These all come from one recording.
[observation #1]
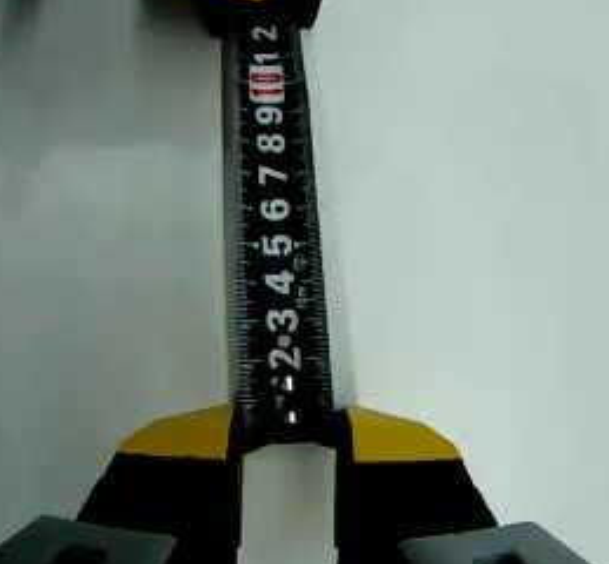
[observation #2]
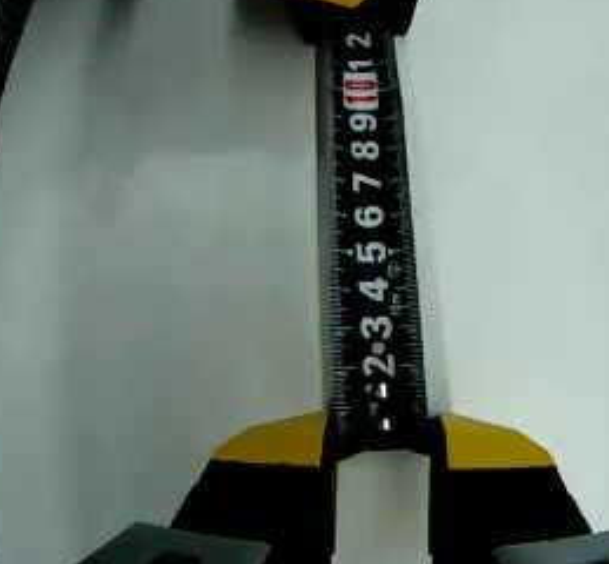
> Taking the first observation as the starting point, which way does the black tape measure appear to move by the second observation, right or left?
Right.
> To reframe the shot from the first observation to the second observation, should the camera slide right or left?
Left.
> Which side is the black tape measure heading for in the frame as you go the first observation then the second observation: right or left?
Right.
